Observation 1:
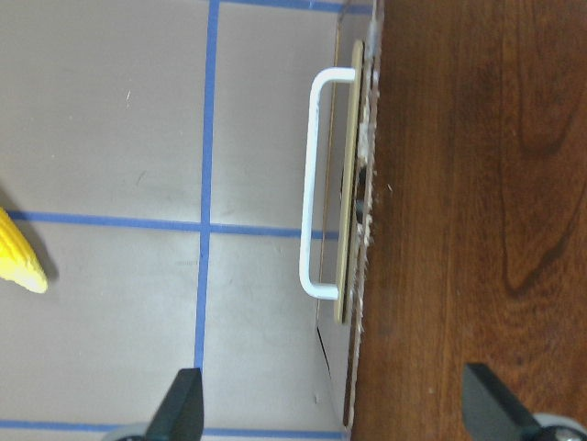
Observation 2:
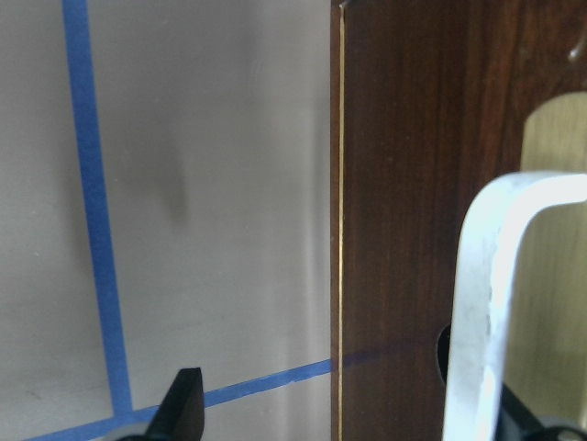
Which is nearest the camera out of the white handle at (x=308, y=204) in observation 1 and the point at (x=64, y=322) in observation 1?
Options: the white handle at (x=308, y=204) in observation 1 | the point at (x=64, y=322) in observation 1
the white handle at (x=308, y=204) in observation 1
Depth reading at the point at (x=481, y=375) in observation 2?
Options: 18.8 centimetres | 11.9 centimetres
11.9 centimetres
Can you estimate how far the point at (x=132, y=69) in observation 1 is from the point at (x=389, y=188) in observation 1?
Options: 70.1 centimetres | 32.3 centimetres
32.3 centimetres
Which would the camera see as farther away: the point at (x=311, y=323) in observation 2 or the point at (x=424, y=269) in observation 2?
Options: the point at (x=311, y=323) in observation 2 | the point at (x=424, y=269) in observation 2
the point at (x=311, y=323) in observation 2
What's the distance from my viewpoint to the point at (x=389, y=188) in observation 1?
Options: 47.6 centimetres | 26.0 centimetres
26.0 centimetres
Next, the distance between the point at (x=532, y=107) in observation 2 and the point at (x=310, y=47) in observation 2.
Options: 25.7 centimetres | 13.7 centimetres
13.7 centimetres
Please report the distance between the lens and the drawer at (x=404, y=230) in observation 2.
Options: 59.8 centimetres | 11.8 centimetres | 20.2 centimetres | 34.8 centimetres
20.2 centimetres
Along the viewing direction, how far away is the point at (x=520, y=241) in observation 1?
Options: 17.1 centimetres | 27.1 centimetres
27.1 centimetres
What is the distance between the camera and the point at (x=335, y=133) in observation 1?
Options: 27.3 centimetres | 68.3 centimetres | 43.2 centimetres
43.2 centimetres
